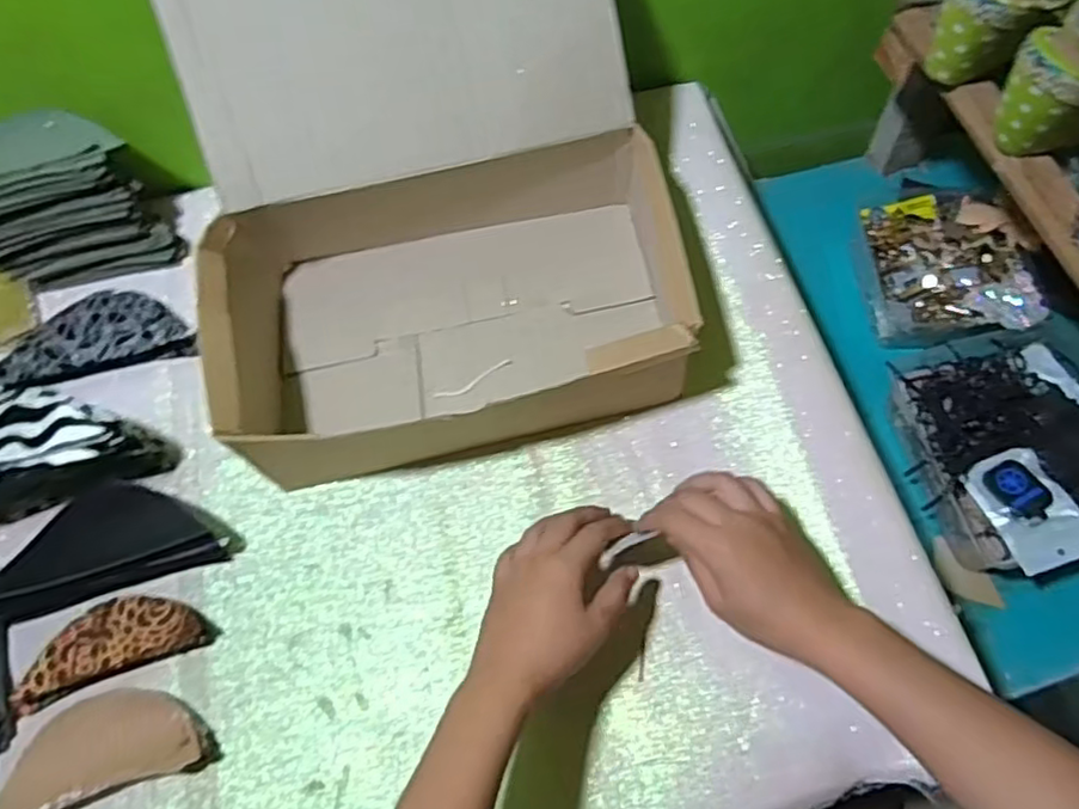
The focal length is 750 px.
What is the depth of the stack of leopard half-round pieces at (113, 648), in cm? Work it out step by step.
Edge pixels: (11, 704), (213, 625)
Physical size ≈ 14.6 cm
Size in pixels = √((213 - 11)² + (704 - 625)²) = 217 px
Depth = focal length · physical size / size in pixels = 750 · 14.6 / 217 = 50.5 cm
